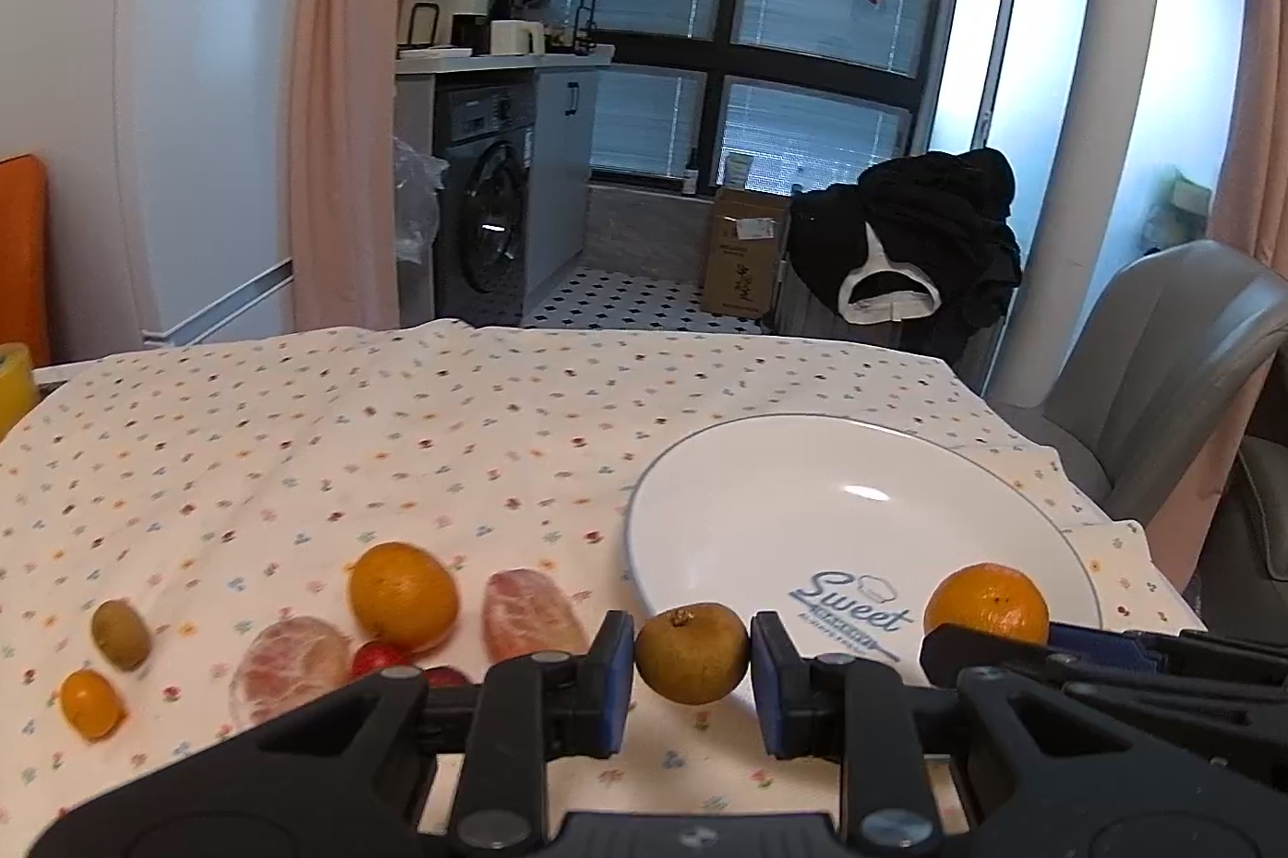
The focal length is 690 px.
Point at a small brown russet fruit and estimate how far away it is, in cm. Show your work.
Pixel: (692, 652)
Edges: (685, 606), (701, 706)
Apparent size = sqrt((701 - 685)**2 + (706 - 606)**2) = 101 px
Real size ~ 2.1 cm
Distance = focal length * real size / apparent size = 690 * 2.1 / 101 = 14.3 cm
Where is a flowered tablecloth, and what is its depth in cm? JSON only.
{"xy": [334, 440], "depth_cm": 33.4}
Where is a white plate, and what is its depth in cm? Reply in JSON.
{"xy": [796, 495], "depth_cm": 33.7}
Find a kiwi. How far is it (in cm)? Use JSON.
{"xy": [119, 634], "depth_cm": 19.1}
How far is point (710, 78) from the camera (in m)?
2.41
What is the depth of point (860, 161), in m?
2.53
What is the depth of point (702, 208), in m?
2.56
